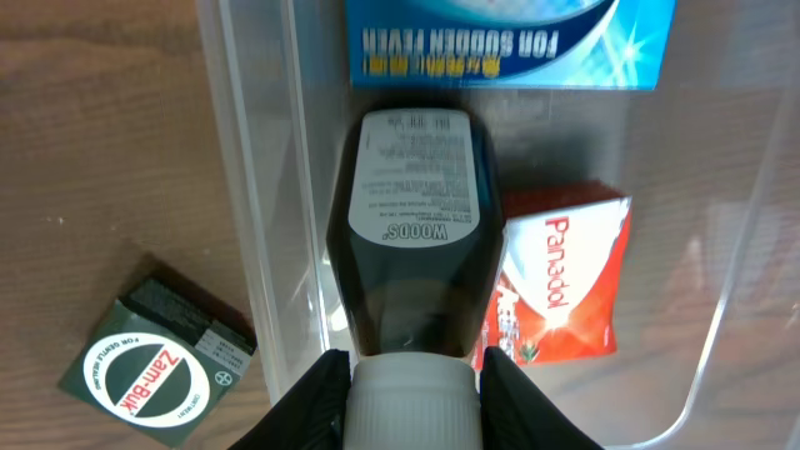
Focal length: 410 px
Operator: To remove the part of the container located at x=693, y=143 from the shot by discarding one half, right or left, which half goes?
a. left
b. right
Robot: b.
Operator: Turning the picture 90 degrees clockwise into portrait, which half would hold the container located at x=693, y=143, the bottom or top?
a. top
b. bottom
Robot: b.
